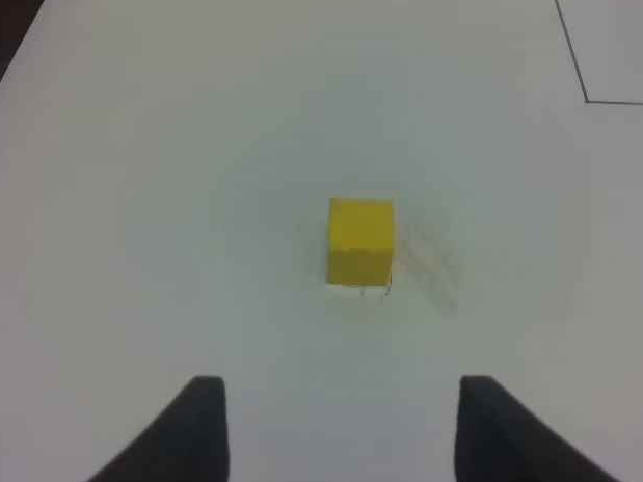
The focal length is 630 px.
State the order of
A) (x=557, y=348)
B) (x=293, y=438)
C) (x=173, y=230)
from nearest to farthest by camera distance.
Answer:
(x=293, y=438), (x=557, y=348), (x=173, y=230)

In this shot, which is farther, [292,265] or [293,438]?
[292,265]

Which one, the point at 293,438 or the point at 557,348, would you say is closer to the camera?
the point at 293,438

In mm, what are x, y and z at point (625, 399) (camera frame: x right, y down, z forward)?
(172, 90, 361)

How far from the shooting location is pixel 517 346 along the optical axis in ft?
1.24

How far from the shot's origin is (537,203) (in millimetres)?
438

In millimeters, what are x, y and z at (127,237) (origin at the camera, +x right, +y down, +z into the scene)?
(-127, -2, 416)

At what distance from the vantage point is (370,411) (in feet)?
1.16

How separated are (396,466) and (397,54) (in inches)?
13.05

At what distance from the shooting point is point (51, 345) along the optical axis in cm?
37.3

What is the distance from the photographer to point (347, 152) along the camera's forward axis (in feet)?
1.51

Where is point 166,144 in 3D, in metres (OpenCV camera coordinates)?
(-0.113, -0.070, 0.462)

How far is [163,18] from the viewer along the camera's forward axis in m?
0.54

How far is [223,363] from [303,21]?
1.039 feet

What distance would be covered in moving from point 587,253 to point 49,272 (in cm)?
34.5

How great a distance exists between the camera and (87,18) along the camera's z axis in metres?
0.54

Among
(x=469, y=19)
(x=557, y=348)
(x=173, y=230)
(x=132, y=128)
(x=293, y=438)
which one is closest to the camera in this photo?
(x=293, y=438)

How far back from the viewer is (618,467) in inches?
13.36

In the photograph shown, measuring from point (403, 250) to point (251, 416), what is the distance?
0.14m

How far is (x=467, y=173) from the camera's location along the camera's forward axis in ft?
1.48

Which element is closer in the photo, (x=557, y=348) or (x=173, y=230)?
(x=557, y=348)

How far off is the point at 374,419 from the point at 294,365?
0.06m

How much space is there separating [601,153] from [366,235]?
0.21 m
